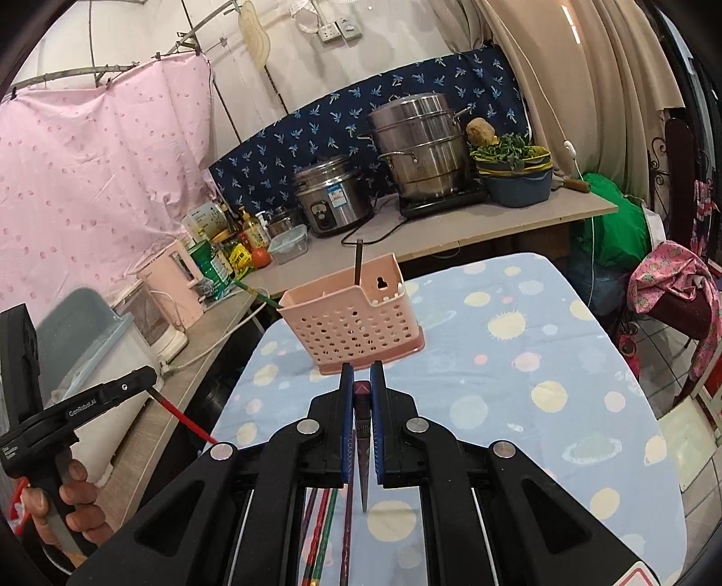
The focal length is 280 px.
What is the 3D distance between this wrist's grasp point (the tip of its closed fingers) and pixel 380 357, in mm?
309

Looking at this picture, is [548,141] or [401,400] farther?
[548,141]

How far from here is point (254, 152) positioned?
3.511 feet

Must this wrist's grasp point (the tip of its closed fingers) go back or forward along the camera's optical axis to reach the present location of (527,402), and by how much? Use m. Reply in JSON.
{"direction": "forward", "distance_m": 0.146}

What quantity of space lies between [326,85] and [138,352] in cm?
123.4

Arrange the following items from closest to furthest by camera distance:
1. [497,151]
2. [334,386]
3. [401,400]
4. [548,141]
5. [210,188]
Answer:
[401,400], [334,386], [497,151], [548,141], [210,188]

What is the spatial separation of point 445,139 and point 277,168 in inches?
30.74

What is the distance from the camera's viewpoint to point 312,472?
62mm

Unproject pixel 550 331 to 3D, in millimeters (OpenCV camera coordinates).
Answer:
(272, 41, 340)

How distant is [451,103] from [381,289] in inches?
37.54

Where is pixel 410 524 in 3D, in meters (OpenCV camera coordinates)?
(0.049, 0.228, 0.219)

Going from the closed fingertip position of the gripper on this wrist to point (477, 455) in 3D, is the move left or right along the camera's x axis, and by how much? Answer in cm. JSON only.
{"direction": "right", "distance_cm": 3.0}

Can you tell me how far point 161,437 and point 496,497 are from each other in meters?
0.546

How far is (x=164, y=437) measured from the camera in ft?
1.220

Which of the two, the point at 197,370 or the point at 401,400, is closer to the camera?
the point at 401,400

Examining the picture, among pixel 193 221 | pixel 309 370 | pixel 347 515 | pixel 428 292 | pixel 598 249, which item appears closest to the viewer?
pixel 347 515

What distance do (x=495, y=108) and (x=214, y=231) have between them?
131.0cm

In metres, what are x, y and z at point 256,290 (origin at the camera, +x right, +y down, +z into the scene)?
(-0.309, -0.035, 0.776)

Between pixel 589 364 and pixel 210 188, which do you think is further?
pixel 210 188

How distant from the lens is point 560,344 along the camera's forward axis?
314 millimetres

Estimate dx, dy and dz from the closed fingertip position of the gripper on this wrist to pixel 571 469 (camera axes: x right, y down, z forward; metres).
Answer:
(0.210, 0.132, 0.056)

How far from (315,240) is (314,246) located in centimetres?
6.8

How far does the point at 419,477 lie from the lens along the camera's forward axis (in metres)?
0.061

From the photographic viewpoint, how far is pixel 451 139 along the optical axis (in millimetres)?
678

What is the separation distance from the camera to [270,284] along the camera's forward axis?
83.0 centimetres

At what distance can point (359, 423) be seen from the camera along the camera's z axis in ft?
0.364

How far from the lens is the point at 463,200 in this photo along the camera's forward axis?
75.5 centimetres
